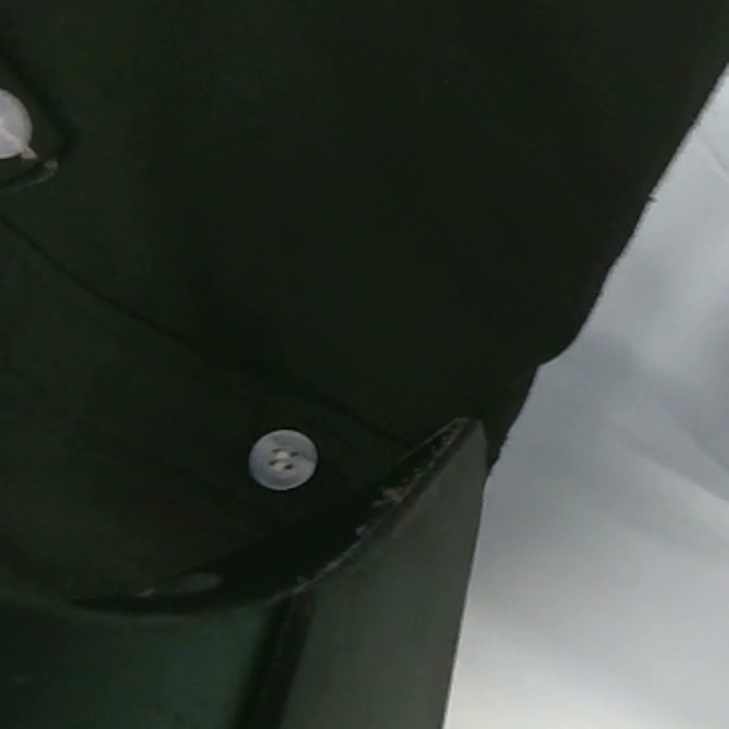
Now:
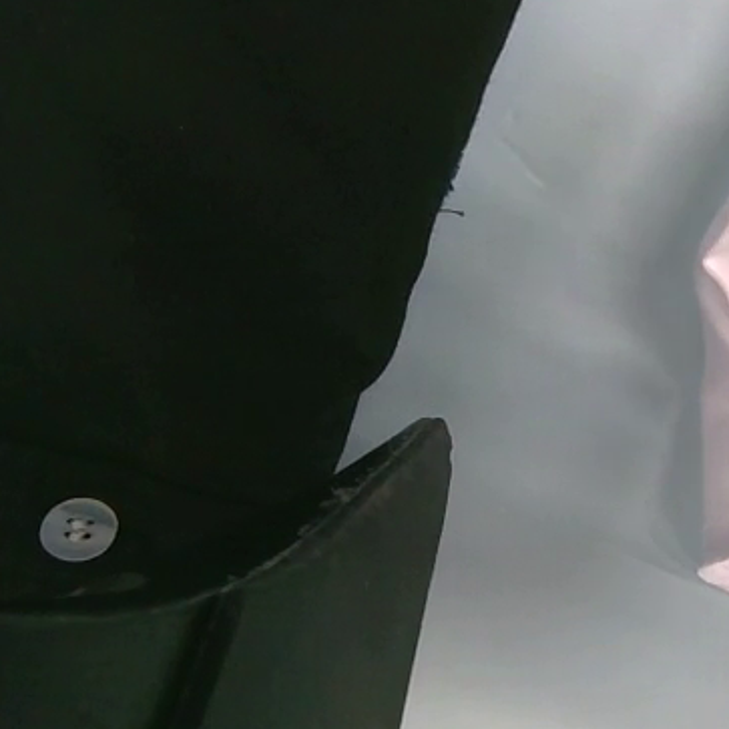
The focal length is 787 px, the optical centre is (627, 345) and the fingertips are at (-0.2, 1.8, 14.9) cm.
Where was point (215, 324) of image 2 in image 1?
[432, 282]
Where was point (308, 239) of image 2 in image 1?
[529, 211]
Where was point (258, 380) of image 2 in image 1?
[460, 340]
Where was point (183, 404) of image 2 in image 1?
[392, 354]
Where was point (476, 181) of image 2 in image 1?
[673, 173]
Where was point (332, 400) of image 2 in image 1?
[521, 368]
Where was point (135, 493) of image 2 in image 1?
[337, 432]
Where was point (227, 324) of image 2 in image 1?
[443, 283]
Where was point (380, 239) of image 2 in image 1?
[597, 217]
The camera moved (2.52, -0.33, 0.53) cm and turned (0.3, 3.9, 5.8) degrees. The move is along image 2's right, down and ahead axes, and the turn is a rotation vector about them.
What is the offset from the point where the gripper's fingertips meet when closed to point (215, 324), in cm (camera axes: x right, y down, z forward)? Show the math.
Same point in image 1: (432, 282)
Lens distortion: small
With the camera's turn undone = (432, 282) rotated by (-0.3, -3.9, -5.8) degrees = (369, 308)
Shift in x = 369 - 215 = 154 px
Pixels from centre = 369 - 627 = -258 px
Depth = (focal length * move right - pixels from centre * move ahead) / shift = (787 * 2.52 - (-258) * 0.53) / 154 = (1983.24 - (-136.74)) / 154 = 2119.98 / 154 = 13.8 cm
Right of the camera = (x - centre x) * depth / focal length = (215 - 627) * 13.8 / 787 = -7.2 cm
Down from the camera = (y - centre y) * depth / focal length = (324 - 345) * 13.8 / 787 = -0.4 cm
From the fingertips = (right, down, depth) - fingertips = (-7.2, -0.4, 13.8) - (-0.2, 1.8, 14.9) = (-7.0, -2.2, -1.1) cm
Would the fingertips close on that exact spot? no
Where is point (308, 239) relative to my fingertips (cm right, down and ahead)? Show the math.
Same point in image 1: (529, 211)
Lens distortion: small
With the camera's turn undone = (529, 211) rotated by (-0.3, -3.9, -5.8) degrees = (461, 227)
Shift in x = 461 - 308 = 153 px
Pixels from centre = 461 - 627 = -166 px
Depth = (focal length * move right - pixels from centre * move ahead) / shift = (787 * 2.52 - (-166) * 0.53) / 153 = (1983.24 - (-87.98)) / 153 = 2071.22 / 153 = 13.5 cm
Right of the camera = (x - centre x) * depth / focal length = (308 - 627) * 13.5 / 787 = -5.5 cm
Down from the camera = (y - centre y) * depth / focal length = (239 - 345) * 13.5 / 787 = -1.8 cm
From the fingertips = (right, down, depth) - fingertips = (-5.5, -1.8, 13.5) - (-0.2, 1.8, 14.9) = (-5.3, -3.6, -1.4) cm
Would the fingertips close on that exact spot? no
